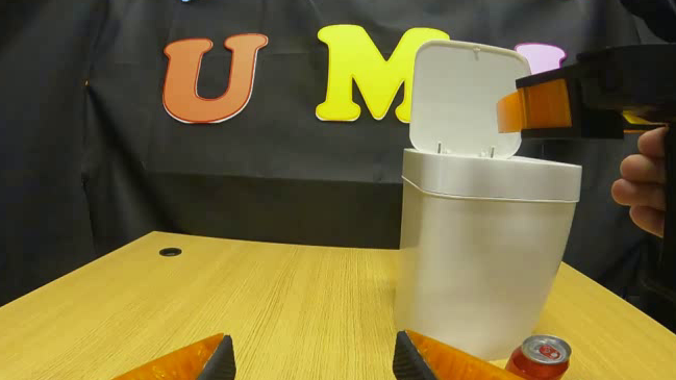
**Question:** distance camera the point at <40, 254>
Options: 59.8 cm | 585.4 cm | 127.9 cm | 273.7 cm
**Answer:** 59.8 cm

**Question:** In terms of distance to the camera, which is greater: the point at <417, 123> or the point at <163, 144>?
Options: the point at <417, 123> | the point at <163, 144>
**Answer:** the point at <163, 144>

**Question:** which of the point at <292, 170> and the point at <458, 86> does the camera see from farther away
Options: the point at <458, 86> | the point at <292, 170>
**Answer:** the point at <292, 170>

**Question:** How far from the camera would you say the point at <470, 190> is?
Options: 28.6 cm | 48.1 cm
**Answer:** 28.6 cm

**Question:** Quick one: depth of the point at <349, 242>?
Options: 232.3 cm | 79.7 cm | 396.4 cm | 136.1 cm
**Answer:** 79.7 cm

